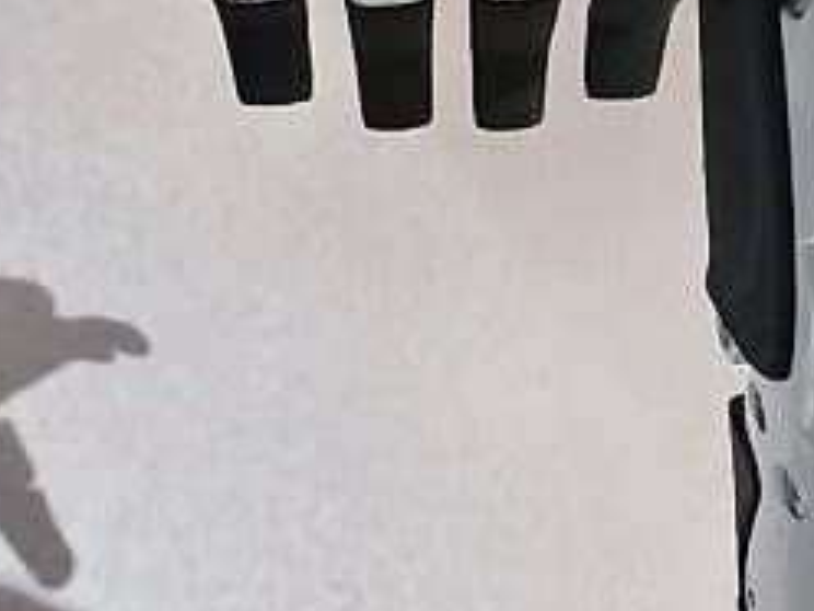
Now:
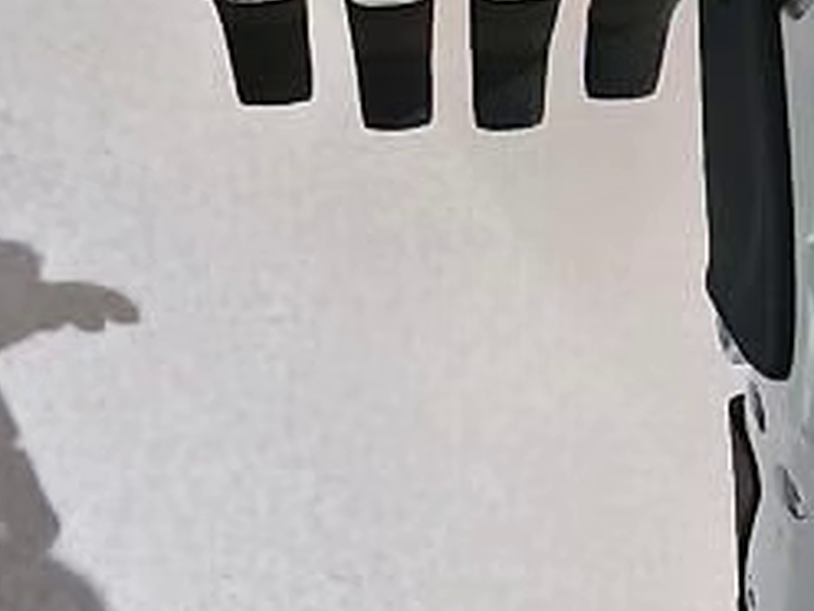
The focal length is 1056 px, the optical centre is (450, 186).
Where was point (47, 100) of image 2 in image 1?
[35, 121]
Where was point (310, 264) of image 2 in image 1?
[302, 276]
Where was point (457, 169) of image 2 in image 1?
[457, 169]
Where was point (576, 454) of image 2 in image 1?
[575, 458]
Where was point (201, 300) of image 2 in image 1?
[194, 314]
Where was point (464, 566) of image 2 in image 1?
[465, 572]
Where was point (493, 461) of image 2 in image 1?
[492, 466]
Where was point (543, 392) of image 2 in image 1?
[540, 396]
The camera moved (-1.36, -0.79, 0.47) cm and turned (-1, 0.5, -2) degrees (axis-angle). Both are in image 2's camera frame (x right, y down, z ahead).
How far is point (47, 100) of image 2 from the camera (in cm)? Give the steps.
Match in image 1: (35, 121)
Lens distortion: small
Corrected for the turn = (35, 121) rotated by (1, -0.5, 2) degrees = (27, 88)
Shift in x = 27 - 47 = -20 px
Pixels from centre = 27 - 450 = -423 px
Depth = (focal length * move right - pixels from centre * move ahead) / shift = (1056 * (-1.36) - (-423) * 0.47) / (-20) = (-1436.16 - (-198.81)) / (-20) = -1237.35 / (-20) = 61.9 cm
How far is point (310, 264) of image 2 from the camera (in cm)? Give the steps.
Match in image 1: (302, 276)
Lens distortion: small
Corrected for the turn = (302, 276) rotated by (1, -0.5, 2) degrees = (290, 252)
Shift in x = 290 - 310 = -20 px
Pixels from centre = 290 - 450 = -160 px
Depth = (focal length * move right - pixels from centre * move ahead) / shift = (1056 * (-1.36) - (-160) * 0.47) / (-20) = (-1436.16 - (-75.2)) / (-20) = -1360.96 / (-20) = 68.0 cm
